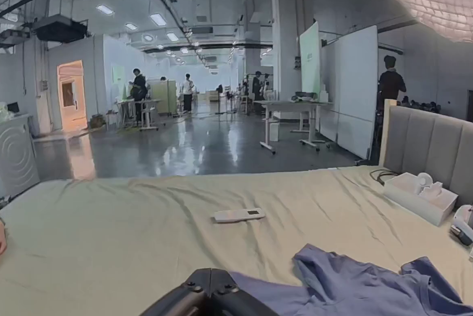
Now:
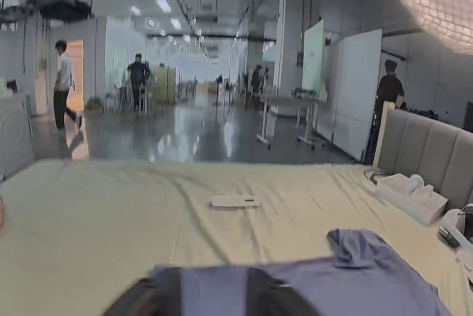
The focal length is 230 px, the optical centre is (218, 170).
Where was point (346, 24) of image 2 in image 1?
[341, 23]
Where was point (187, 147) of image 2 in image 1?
[193, 157]
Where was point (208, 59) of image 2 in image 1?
[207, 69]
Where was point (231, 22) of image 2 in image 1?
[227, 31]
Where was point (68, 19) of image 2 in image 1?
[65, 39]
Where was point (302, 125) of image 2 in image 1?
[305, 128]
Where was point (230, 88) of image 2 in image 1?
[232, 96]
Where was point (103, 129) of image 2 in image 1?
[107, 145]
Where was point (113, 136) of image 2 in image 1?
[117, 151]
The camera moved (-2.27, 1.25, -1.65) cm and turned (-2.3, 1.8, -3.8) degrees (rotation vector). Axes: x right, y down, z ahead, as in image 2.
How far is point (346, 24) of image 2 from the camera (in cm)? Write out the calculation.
Same point in image 1: (341, 23)
Lens distortion: too large to triangulate
Depth by eye: about 510.1 cm
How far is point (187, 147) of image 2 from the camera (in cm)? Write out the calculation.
Same point in image 1: (193, 157)
Lens distortion: small
Corrected for the turn = (193, 157) rotated by (2.3, -1.8, 3.8) degrees = (187, 146)
Disparity in y = 146 - 147 = -1 px, too small to triangulate
Depth by eye: about 321.8 cm
